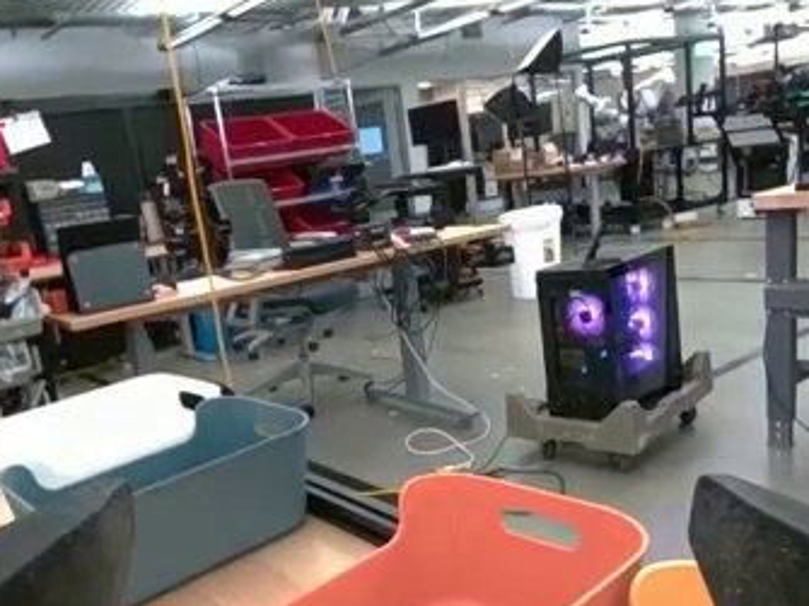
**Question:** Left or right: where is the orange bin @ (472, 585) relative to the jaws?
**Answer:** Right

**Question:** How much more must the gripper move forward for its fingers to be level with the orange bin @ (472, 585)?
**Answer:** About 27.2 centimeters

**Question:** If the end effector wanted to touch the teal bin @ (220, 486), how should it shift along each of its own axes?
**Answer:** Left by 8.7 centimeters, down by 19.8 centimeters and forward by 36.7 centimeters

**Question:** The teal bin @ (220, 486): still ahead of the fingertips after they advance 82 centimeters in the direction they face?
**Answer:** No

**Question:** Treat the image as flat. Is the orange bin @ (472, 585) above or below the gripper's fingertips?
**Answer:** Below

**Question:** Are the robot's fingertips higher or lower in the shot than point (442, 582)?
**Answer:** Higher

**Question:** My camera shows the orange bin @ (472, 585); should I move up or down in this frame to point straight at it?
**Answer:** Down

